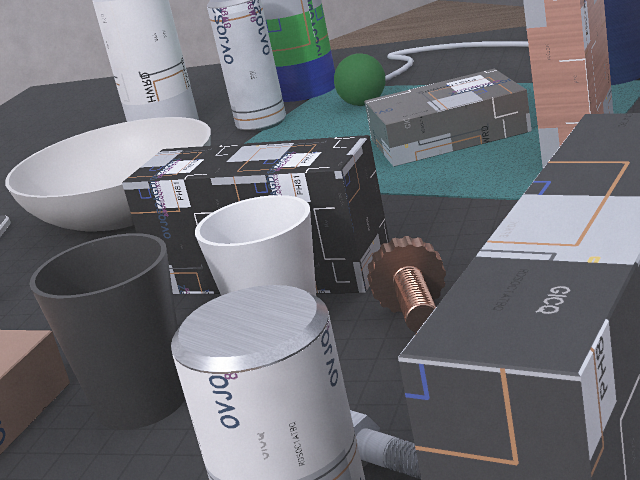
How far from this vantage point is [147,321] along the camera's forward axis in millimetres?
571

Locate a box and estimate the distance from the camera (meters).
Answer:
(448,116), 0.883 meters

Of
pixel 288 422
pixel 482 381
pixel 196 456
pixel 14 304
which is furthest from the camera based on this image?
pixel 14 304

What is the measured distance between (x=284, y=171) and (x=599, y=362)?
38.7 centimetres

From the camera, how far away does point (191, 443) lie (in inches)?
22.56

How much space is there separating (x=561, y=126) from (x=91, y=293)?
402mm

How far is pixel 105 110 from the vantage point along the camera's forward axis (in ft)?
4.12

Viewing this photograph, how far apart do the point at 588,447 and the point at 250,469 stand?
0.523ft

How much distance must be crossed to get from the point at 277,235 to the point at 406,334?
102 millimetres

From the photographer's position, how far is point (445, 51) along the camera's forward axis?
1.20 m

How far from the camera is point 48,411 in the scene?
0.64m

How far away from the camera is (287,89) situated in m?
1.12

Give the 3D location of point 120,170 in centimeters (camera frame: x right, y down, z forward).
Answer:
(-18.7, -6.5, 97.8)

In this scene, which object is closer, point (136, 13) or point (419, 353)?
point (419, 353)

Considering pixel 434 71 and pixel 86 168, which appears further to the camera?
pixel 434 71

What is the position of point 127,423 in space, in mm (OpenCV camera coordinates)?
(-110, 105, 596)

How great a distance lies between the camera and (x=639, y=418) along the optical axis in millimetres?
359

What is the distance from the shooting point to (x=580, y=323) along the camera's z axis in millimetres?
319
